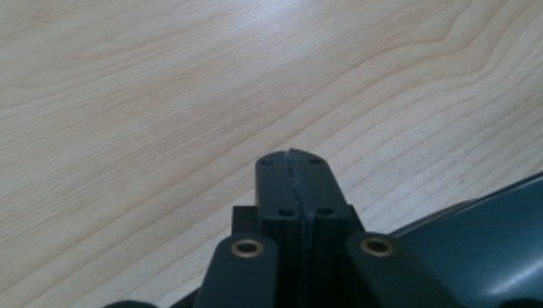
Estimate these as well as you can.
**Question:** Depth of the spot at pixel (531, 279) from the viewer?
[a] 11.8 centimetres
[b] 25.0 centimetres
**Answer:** [a] 11.8 centimetres

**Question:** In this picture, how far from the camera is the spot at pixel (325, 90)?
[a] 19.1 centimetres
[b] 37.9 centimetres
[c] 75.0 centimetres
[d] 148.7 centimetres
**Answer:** [a] 19.1 centimetres

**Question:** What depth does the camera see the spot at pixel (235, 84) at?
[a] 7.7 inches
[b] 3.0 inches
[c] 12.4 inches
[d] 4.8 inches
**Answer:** [a] 7.7 inches

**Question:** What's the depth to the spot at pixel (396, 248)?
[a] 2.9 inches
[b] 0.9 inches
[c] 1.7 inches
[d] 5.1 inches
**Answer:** [a] 2.9 inches

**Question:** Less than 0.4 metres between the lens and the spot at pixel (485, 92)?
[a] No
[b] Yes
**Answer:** [b] Yes

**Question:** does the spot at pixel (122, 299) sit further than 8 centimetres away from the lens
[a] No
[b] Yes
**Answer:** [b] Yes

